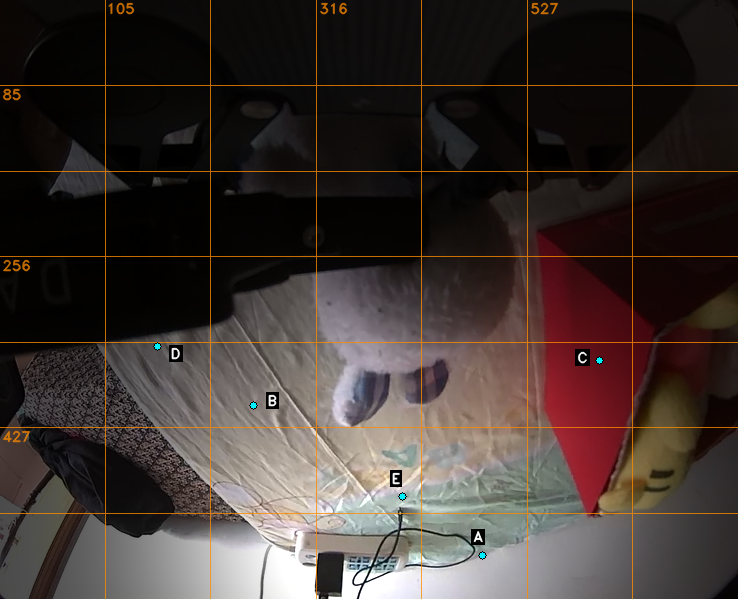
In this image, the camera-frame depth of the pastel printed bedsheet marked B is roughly 29.0cm.
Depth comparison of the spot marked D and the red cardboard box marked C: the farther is the spot marked D.
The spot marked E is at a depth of 35.3cm.
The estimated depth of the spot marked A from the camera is 45.2cm.
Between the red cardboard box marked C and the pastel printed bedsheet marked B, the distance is 27.4cm.
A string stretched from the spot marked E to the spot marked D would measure 31.3cm.
